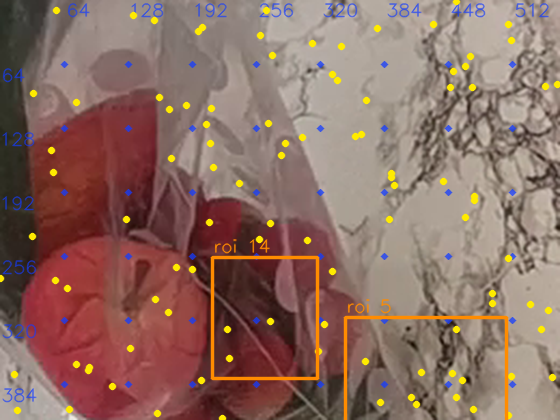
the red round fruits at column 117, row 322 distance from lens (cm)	21
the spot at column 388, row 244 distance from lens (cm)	44
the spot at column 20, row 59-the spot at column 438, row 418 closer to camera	spot at column 20, row 59
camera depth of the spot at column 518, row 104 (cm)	51
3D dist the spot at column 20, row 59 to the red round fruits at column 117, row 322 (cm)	9
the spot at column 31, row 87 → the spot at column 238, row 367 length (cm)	12
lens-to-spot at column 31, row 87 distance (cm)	16
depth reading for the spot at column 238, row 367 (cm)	23
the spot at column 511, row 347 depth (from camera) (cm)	39
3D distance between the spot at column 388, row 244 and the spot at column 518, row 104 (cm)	15
